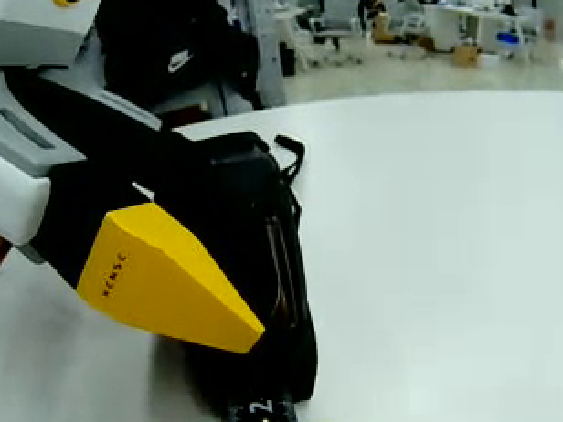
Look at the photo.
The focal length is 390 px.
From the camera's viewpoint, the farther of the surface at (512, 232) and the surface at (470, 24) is the surface at (470, 24).
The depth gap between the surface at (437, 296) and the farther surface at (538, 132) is 166 mm.
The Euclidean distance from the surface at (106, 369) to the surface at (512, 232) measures 250 mm.
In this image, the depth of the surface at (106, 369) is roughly 167 mm.
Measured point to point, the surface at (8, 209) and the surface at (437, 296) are 188 mm apart.
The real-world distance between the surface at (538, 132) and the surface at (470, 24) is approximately 4571 mm.
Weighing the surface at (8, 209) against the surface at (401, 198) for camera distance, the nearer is the surface at (8, 209).
